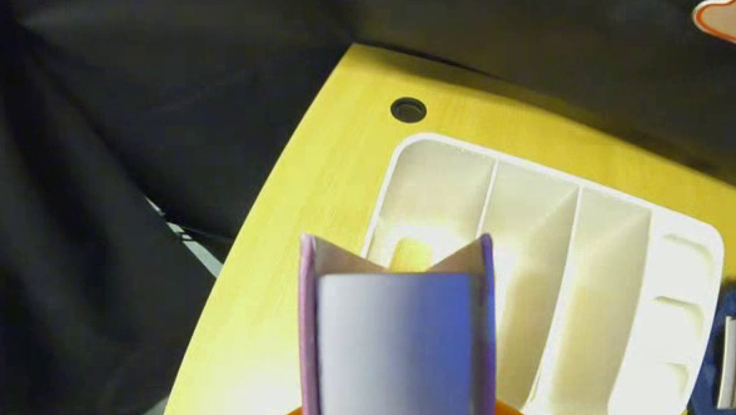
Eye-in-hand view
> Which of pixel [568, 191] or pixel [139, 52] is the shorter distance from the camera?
Pixel [568, 191].
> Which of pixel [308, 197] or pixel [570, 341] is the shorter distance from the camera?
Pixel [570, 341].
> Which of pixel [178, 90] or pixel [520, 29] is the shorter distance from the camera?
Pixel [520, 29].
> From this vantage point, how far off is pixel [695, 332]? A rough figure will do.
0.30 meters.
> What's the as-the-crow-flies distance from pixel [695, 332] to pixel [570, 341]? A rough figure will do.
0.16 meters.
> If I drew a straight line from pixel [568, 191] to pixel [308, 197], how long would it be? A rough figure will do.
0.32 meters.
